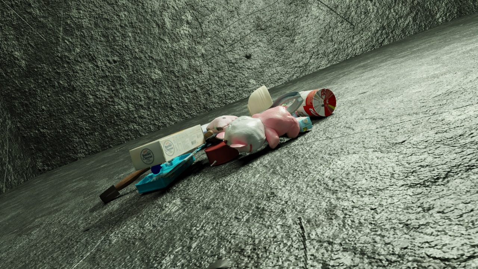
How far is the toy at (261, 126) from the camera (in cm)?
92.8
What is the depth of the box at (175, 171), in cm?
101.5
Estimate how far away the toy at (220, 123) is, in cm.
105.7
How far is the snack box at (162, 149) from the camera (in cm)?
93.3
